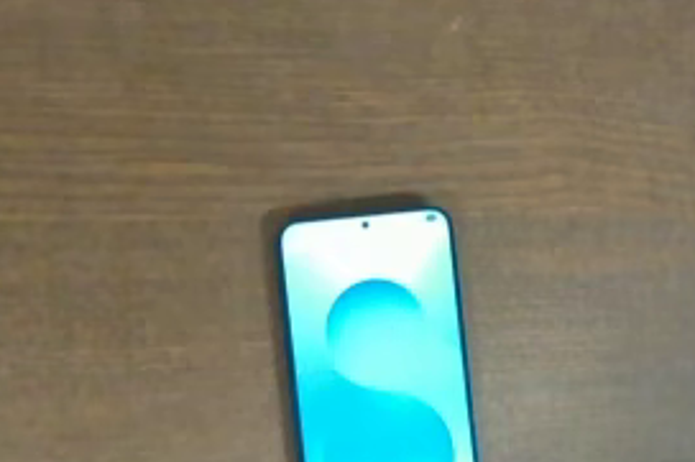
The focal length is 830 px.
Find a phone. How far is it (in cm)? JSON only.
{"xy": [369, 266], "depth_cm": 34.7}
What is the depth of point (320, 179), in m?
0.355
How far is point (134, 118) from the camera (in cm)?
34.2
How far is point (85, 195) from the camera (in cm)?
33.7
